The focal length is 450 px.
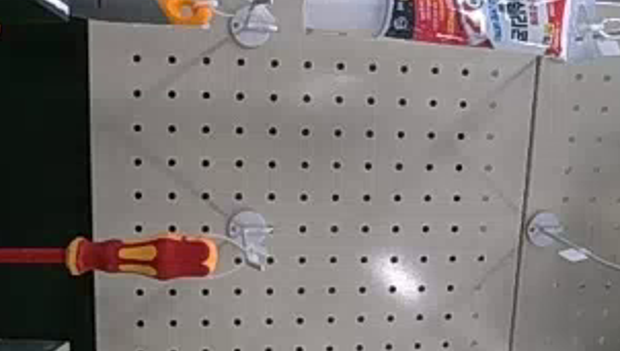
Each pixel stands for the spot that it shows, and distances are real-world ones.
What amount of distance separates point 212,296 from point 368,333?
151 millimetres

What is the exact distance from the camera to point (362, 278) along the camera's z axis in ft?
1.362

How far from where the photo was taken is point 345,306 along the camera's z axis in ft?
1.364

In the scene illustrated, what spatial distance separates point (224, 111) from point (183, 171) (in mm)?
62

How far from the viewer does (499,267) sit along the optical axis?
0.438 meters

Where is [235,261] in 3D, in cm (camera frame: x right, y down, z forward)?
(-6.8, 7.8, 39.5)

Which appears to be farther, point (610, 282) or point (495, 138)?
point (610, 282)

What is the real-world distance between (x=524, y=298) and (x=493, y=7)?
0.936 feet

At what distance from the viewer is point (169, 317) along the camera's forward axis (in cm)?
38.9

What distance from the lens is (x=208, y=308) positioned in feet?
1.294

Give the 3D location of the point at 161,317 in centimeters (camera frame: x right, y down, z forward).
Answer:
(-13.4, 12.7, 38.8)

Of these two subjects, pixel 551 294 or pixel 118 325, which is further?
pixel 551 294

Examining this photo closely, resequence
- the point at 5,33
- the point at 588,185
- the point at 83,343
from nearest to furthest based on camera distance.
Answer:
the point at 5,33 → the point at 83,343 → the point at 588,185

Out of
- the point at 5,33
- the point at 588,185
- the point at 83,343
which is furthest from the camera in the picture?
the point at 588,185

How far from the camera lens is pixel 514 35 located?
316 mm

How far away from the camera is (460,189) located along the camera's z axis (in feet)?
1.387

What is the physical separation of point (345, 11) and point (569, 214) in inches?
12.15

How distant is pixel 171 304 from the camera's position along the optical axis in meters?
0.389

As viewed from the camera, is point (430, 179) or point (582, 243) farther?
point (582, 243)

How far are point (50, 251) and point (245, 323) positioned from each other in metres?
0.182

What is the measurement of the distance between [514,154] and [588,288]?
16.0 centimetres

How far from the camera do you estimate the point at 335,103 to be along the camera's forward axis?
15.57 inches

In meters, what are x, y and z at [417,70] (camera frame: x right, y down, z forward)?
(0.095, -0.093, 0.405)
